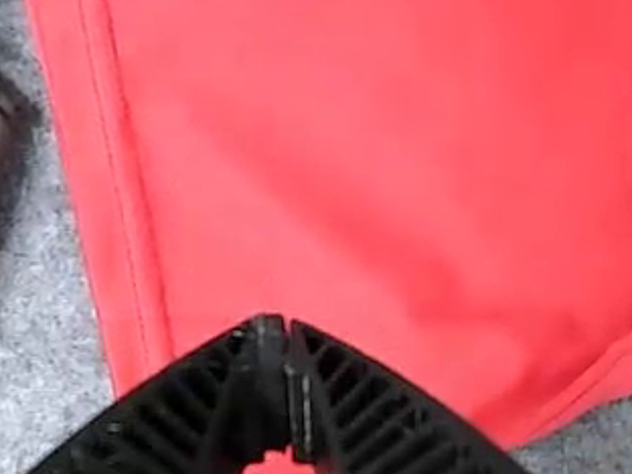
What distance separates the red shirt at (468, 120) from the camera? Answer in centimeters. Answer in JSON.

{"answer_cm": 25.9}

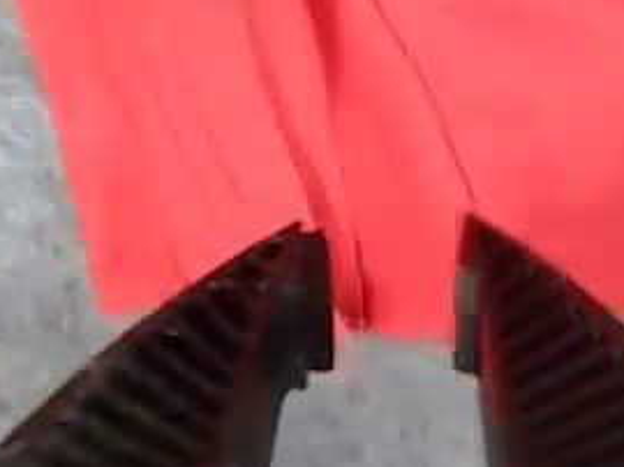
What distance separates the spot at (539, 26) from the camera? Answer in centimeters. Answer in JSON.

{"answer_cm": 18.7}

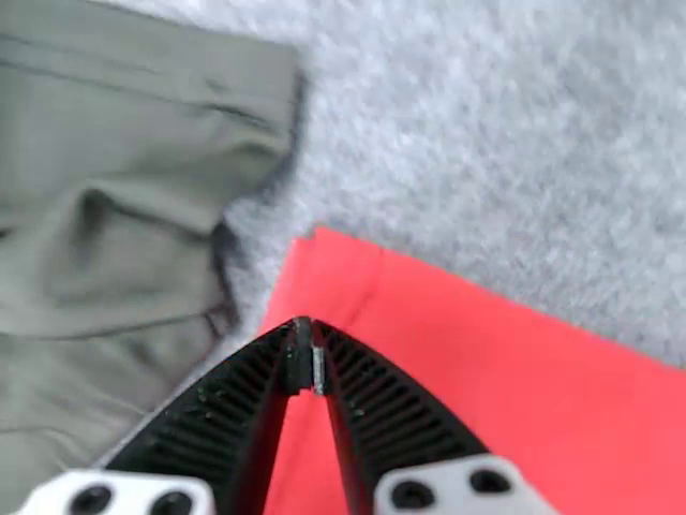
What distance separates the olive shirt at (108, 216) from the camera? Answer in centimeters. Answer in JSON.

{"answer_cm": 11.6}

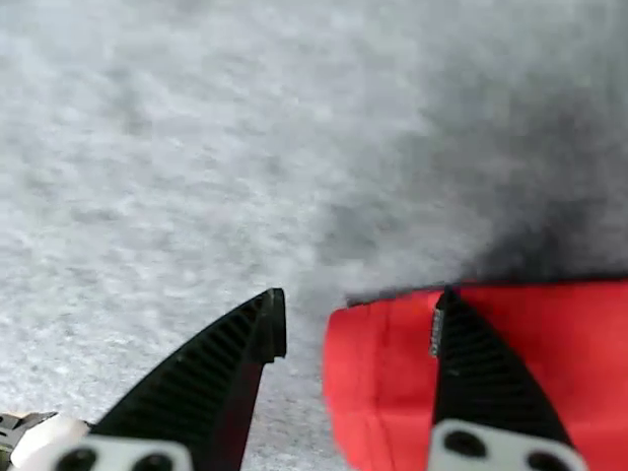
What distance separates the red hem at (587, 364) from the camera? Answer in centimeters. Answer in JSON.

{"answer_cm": 11.1}

